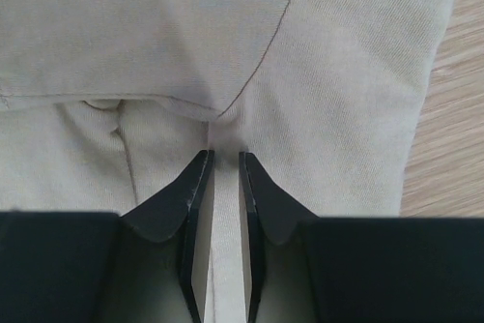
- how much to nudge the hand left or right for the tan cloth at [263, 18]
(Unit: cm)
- 1.4 cm to the right
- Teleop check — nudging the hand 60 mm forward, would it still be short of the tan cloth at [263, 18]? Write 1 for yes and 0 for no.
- 0
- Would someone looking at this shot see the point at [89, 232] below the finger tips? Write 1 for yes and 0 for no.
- 1
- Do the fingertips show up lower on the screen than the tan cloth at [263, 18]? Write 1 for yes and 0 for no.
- 1
